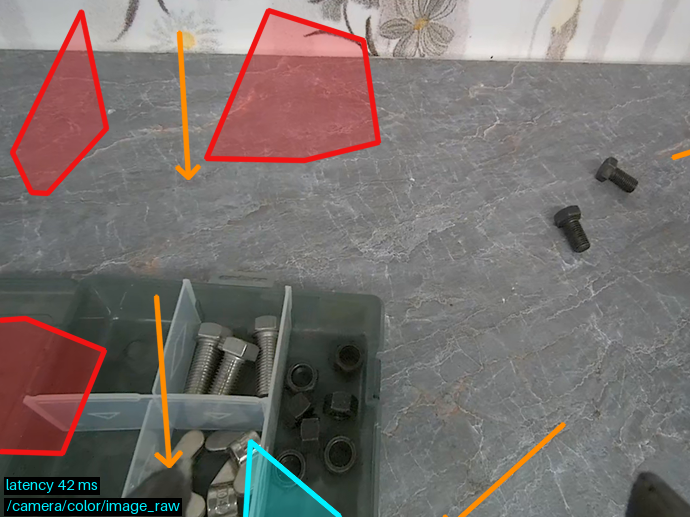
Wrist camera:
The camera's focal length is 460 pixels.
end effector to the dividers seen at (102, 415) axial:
13.2 cm.
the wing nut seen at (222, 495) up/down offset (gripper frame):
Down 15.8 cm.
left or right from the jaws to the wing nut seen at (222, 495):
Left.
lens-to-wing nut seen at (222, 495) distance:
26.3 cm.
